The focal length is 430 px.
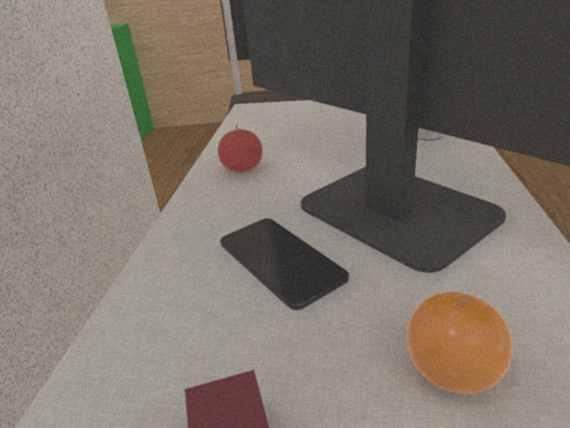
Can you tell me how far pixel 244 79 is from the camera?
279.8cm

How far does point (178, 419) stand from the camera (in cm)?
33.3

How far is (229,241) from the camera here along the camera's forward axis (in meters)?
0.520

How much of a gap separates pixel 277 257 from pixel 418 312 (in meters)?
0.192

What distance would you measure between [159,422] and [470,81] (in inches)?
15.98

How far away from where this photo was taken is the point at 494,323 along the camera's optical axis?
306 millimetres

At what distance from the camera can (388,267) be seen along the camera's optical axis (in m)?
0.466

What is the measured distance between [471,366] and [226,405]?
0.549 ft

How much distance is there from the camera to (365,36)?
486mm

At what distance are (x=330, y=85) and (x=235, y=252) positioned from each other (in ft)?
0.825

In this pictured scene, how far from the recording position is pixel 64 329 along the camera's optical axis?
2.693ft

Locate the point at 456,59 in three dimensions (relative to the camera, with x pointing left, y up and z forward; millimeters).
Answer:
(-167, 150, 413)

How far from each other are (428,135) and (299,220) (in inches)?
12.81

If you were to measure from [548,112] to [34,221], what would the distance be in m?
0.766

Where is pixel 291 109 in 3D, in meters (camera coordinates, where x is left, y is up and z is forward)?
(-0.015, 0.236, 0.968)

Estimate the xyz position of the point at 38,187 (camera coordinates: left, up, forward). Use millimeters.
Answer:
(435, 47, 751)

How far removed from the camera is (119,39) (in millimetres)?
2482

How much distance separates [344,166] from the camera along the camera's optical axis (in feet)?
2.267
